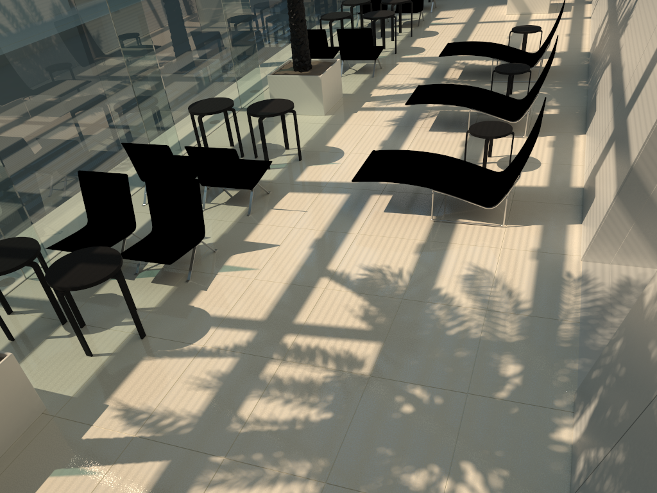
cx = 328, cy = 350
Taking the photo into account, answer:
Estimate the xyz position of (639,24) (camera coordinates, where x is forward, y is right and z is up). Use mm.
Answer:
(6874, 3828, 4003)

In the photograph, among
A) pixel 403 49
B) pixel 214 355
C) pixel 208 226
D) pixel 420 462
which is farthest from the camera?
pixel 403 49

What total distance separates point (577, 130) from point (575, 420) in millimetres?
5874

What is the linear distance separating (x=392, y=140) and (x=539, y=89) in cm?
215

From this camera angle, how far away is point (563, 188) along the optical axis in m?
6.99

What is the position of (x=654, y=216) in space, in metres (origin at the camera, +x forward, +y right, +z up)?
(5.25, 3.06, 1.26)

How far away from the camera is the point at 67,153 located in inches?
266

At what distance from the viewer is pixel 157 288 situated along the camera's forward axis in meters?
6.10

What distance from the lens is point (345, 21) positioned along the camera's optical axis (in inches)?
555

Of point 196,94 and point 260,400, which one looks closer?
point 260,400

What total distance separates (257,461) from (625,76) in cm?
631

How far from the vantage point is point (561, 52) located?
1126 cm

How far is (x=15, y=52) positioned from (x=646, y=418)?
22.2ft

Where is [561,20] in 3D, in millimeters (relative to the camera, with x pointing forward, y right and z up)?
(13208, 5507, 7798)

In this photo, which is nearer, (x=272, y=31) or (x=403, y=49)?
(x=272, y=31)

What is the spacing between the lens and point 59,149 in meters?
6.65

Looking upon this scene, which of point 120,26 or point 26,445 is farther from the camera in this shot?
point 120,26

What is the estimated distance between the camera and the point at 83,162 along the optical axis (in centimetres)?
702

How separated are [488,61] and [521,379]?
9.16 meters

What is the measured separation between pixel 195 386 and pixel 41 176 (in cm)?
354

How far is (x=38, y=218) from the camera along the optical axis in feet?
21.4

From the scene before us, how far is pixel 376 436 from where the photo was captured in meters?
4.28

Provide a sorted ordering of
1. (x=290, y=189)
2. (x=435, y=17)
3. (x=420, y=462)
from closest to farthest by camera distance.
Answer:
(x=420, y=462) → (x=290, y=189) → (x=435, y=17)
